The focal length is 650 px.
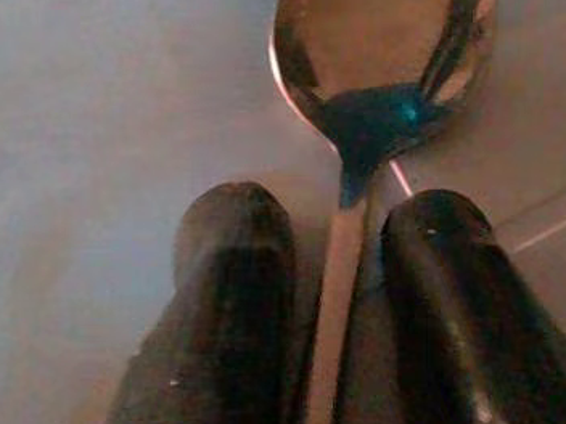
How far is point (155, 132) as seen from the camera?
0.388 ft

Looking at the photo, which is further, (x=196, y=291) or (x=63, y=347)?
(x=63, y=347)

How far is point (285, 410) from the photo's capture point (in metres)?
0.079

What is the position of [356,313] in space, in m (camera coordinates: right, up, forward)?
(0.011, -0.015, 0.097)

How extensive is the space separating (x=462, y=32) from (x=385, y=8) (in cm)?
1.4

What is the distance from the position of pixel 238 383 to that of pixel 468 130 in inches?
2.82

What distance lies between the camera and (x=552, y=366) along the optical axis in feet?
0.205

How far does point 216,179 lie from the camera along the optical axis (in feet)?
0.368

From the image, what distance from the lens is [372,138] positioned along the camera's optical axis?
0.111 meters

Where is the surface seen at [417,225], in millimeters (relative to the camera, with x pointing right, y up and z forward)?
(17, -2, 83)

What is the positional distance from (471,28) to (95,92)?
71 millimetres

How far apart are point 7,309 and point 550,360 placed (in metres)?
0.082

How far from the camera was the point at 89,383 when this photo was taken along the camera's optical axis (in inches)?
3.82

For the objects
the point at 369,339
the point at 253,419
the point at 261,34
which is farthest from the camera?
the point at 261,34

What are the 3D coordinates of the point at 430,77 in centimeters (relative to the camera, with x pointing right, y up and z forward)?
(2.5, 2.3, 11.1)

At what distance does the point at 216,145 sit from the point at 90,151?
23 mm

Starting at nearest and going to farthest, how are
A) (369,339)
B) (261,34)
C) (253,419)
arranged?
1. (253,419)
2. (369,339)
3. (261,34)

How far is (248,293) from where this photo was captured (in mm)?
73

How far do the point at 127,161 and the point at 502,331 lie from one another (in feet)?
0.242

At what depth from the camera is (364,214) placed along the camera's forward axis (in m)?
0.107

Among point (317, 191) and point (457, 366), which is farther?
point (317, 191)

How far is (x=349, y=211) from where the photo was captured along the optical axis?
10.7 centimetres

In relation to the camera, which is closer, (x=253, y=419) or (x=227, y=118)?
(x=253, y=419)
